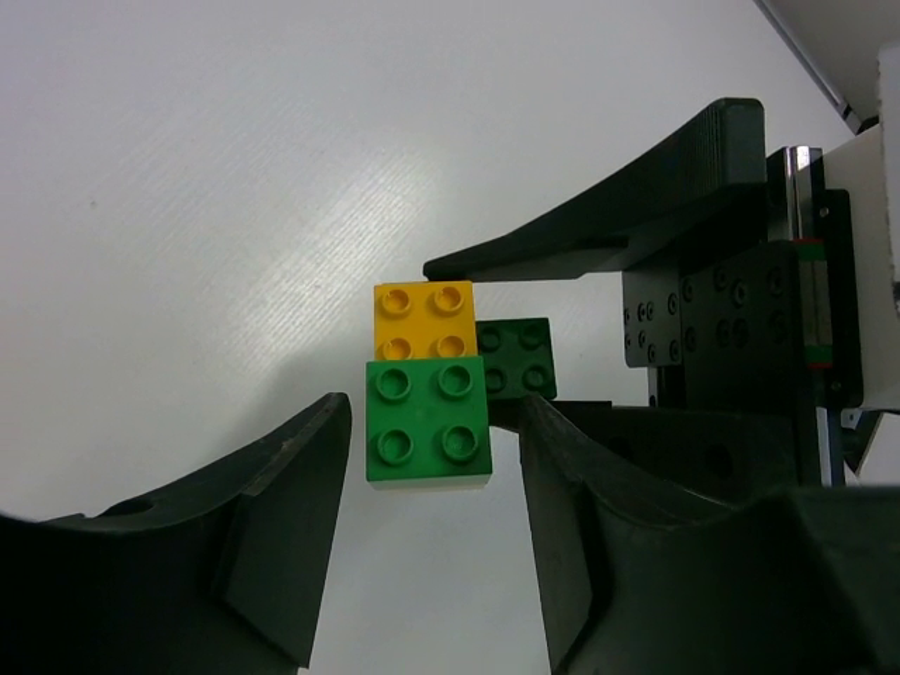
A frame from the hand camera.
Q: If the blocky green lego at x=513, y=345 and the green brick at x=426, y=404 swapped places, would the blocky green lego at x=513, y=345 end up farther from the camera than it is now?
A: no
Q: Suppose you skip the green brick at x=426, y=404 except when it is nearer the camera than the blocky green lego at x=513, y=345. Do you skip the green brick at x=426, y=404?
A: no
